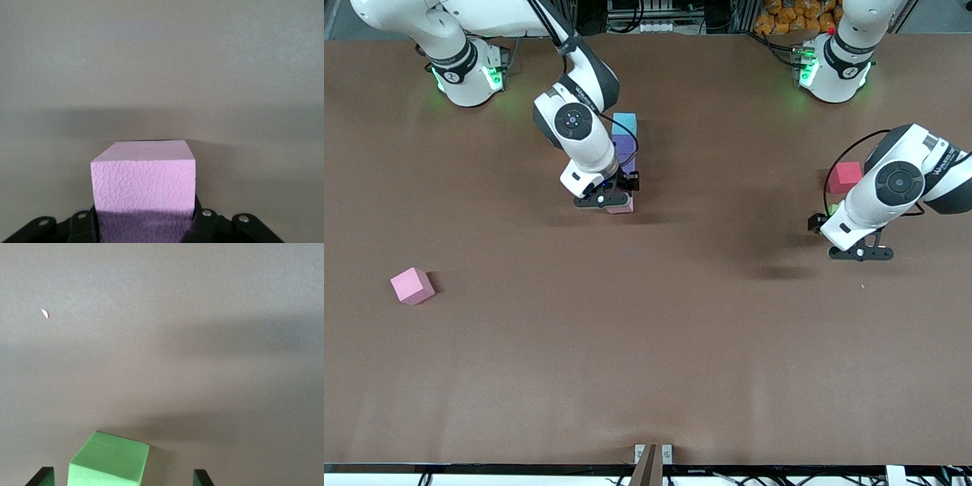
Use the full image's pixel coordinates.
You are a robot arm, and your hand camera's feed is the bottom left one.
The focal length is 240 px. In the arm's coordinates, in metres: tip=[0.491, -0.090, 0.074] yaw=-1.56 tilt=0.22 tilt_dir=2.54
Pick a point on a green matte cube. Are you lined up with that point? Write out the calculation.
Green matte cube: pixel (106, 480)
Where the gripper would land: (138, 431)
Offset right in the image ≈ -0.019 m
Offset up in the image ≈ -0.017 m
Image right, in the arm's axes = (cos(yaw), sin(yaw)) = (cos(-1.56), sin(-1.56)) = (0.011, -1.000)
Image up, in the arm's axes = (-sin(yaw), cos(yaw)) = (1.000, 0.011)
Move = offset right · image right + offset up · image up = -0.019 · (0.011, -1.000) + (-0.017) · (1.000, 0.011) = (-0.017, 0.019) m
Target = tip + move = (0.491, -0.090) + (-0.017, 0.019) = (0.474, -0.071) m
Length of the move = √((-0.017)² + 0.019²) = 0.025 m
Lined up (within 0.02 m)? 0.025 ≥ 0.02, so no
